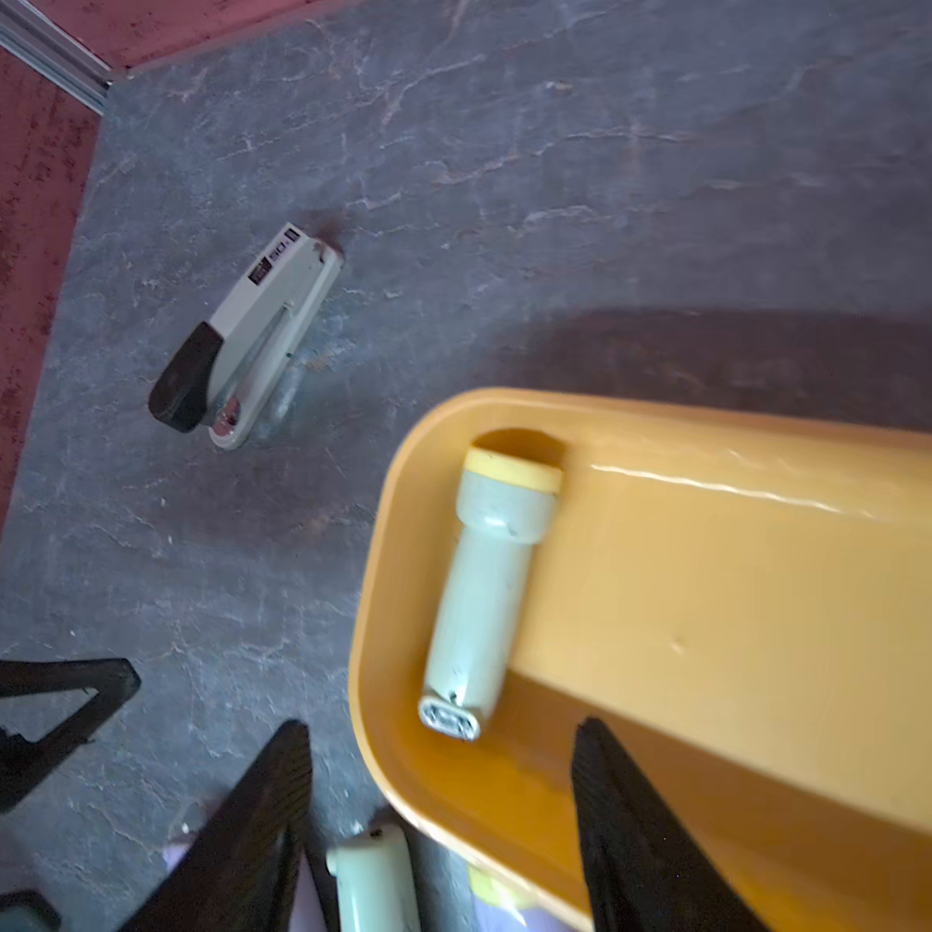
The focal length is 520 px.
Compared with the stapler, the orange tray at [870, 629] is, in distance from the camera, closer.
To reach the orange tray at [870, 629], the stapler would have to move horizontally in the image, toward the right.
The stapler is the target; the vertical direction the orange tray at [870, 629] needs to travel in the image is up.
